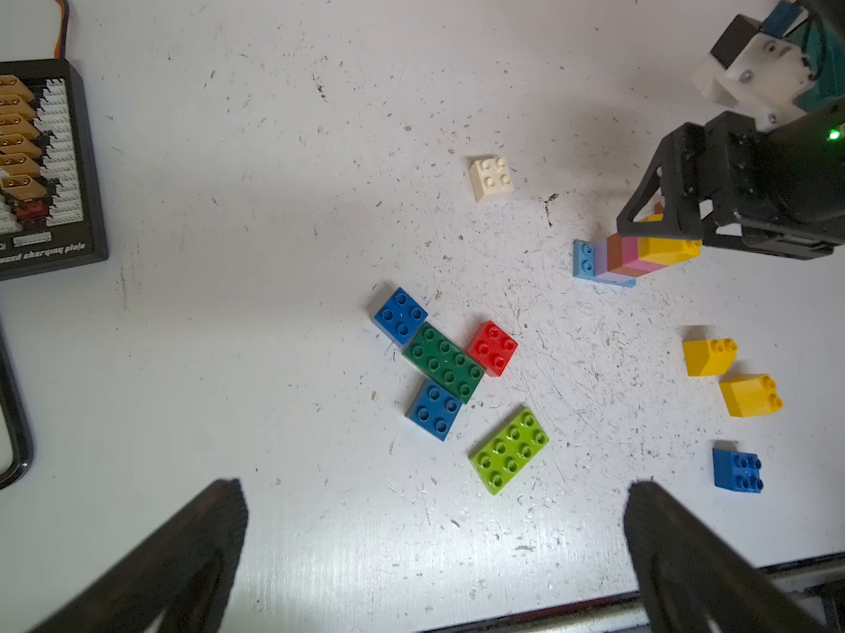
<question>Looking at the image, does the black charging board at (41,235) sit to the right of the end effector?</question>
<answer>No.</answer>
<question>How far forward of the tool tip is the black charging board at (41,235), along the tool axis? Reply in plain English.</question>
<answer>Looks like 7.3 in.</answer>
